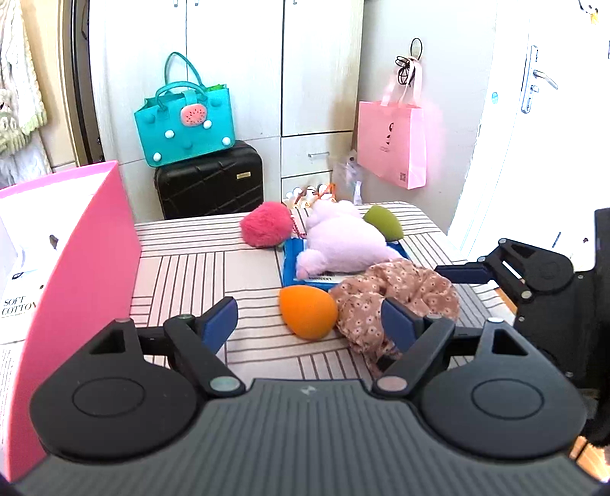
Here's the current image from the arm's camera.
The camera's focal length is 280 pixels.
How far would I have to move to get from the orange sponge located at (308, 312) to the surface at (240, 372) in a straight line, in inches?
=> I get 2.7 inches.
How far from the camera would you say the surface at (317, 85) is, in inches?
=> I'd estimate 40.3 inches.
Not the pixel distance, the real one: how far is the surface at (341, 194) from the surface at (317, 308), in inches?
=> I get 43.0 inches.
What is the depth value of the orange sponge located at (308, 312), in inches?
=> Somewhere near 8.2 inches.
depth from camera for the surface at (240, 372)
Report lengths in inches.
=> Estimated at 7.5 inches.
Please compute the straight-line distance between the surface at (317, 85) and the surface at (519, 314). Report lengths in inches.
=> Approximately 43.3 inches.
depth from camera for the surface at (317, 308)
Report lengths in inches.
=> Somewhere near 8.2 inches.
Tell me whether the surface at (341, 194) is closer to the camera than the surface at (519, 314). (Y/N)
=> N.
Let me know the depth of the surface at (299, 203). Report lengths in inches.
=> Its depth is about 47.9 inches.
